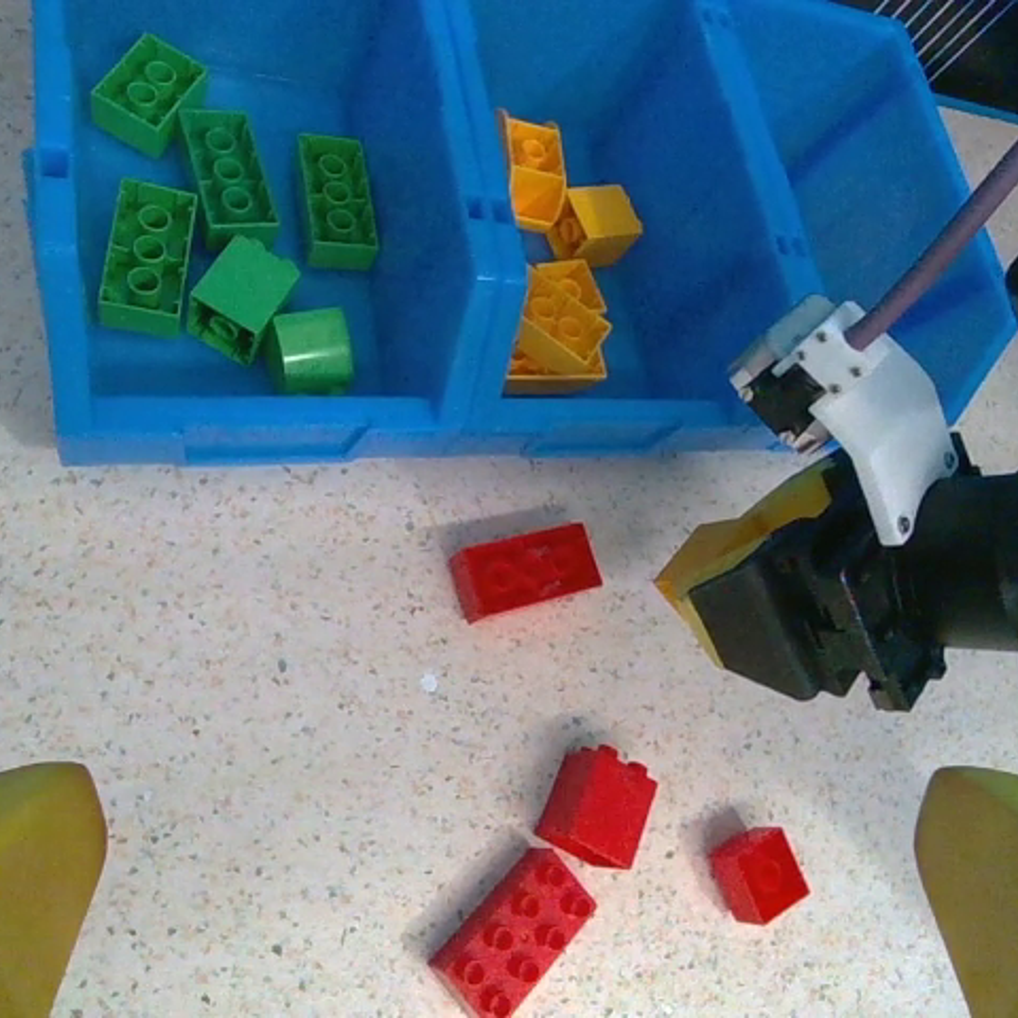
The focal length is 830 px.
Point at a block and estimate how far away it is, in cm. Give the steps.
Pixel: (501, 953)
Endpoints: (479, 904), (549, 966)
Apparent size = √((549 − 479)² + (966 − 904)²) = 94 px
Real size ≈ 3.5 cm
Depth = focal length × real size ÷ apparent size = 830 × 3.5 ÷ 94 = 30.9 cm
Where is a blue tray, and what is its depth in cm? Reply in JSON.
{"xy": [779, 185], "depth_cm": 38.8}
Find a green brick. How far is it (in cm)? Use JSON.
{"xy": [138, 100], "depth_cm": 38.0}
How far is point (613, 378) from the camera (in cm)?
45.2
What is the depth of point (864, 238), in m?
0.507
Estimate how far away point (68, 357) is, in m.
0.267
